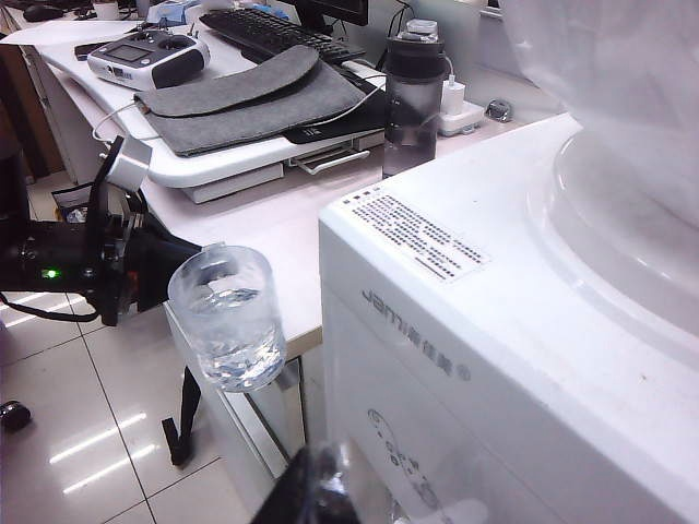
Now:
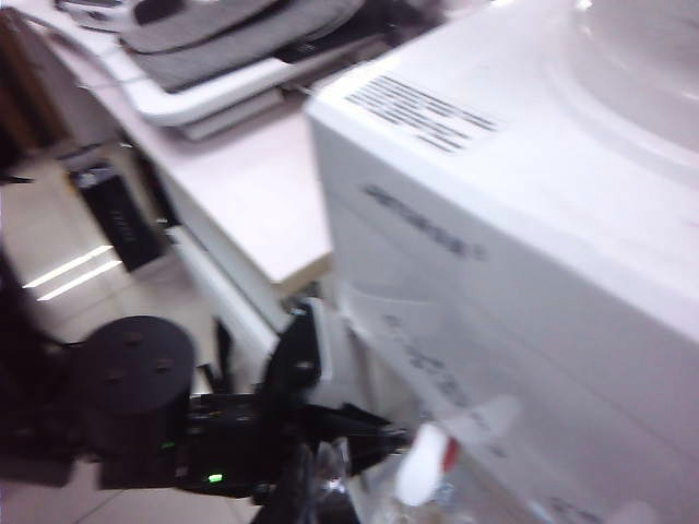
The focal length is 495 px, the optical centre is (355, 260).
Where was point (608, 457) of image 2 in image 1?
out of view
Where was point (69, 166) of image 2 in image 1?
[59, 200]
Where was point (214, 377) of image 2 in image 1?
[178, 434]
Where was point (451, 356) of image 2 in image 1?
[427, 457]
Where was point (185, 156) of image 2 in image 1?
[187, 217]
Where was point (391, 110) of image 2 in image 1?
[393, 230]
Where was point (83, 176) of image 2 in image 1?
[73, 213]
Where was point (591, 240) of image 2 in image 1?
[558, 380]
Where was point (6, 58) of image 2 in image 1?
[14, 89]
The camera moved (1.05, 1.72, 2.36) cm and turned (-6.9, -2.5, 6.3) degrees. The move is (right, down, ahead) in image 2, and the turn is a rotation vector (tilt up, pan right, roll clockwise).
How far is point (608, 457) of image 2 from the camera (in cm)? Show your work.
In image 1: out of view, so can't triangulate
Estimated depth ~ 16.5 cm
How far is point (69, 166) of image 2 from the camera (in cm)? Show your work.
In image 1: (59, 200)
Lens distortion: small
Corrected for the turn = (59, 200) rotated by (6.9, 2.5, -6.3) degrees = (75, 173)
Disparity in y = 173 - 166 = 7 px, too small to triangulate
Estimated depth ~ 142.2 cm
